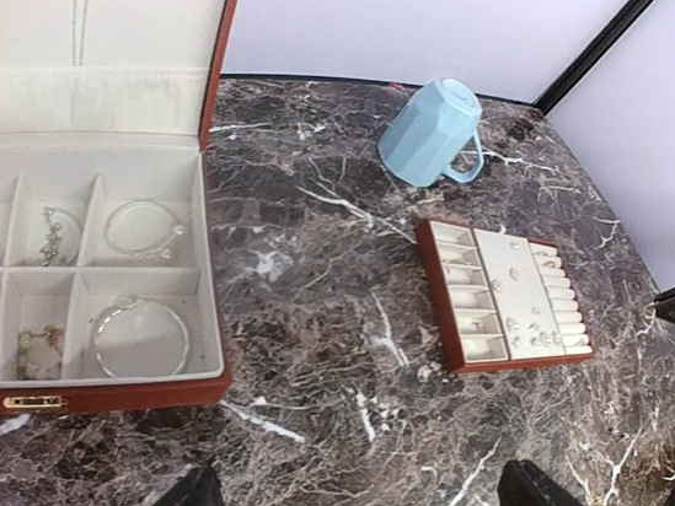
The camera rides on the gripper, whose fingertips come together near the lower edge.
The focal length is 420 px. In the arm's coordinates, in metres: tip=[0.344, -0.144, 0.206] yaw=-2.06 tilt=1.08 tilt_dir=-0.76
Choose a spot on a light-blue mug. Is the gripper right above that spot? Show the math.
Light-blue mug: at (419, 146)
Going straight down, the gripper lands at: (230, 503)
Offset right in the image ≈ 0.138 m
Offset up in the image ≈ 0.339 m
Image right, in the arm's axes = (cos(yaw), sin(yaw)) = (cos(-2.06), sin(-2.06)) = (-0.470, -0.883)
Image up, in the arm's axes = (-sin(yaw), cos(yaw)) = (0.883, -0.470)
Move = offset right × image right + offset up × image up = 0.138 × (-0.470, -0.883) + 0.339 × (0.883, -0.470) = (0.234, -0.281) m
Goal = tip + move = (0.344, -0.144) + (0.234, -0.281) = (0.578, -0.425) m
Distance to move = √(0.234² + (-0.281)²) = 0.366 m
Lined up (within 0.02 m)? 0.366 ≥ 0.02, so no
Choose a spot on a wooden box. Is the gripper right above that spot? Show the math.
Wooden box: at (502, 294)
Going straight down, the gripper lands at: (230, 503)
Offset right in the image ≈ 0.241 m
Offset up in the image ≈ 0.199 m
Image right, in the arm's axes = (cos(yaw), sin(yaw)) = (cos(-2.06), sin(-2.06)) = (-0.470, -0.883)
Image up, in the arm's axes = (-sin(yaw), cos(yaw)) = (0.883, -0.470)
Move = offset right × image right + offset up × image up = 0.241 × (-0.470, -0.883) + 0.199 × (0.883, -0.470) = (0.062, -0.306) m
Goal = tip + move = (0.344, -0.144) + (0.062, -0.306) = (0.406, -0.450) m
Distance to move = √(0.062² + (-0.306)²) = 0.312 m
Lined up (within 0.02 m)? 0.312 ≥ 0.02, so no
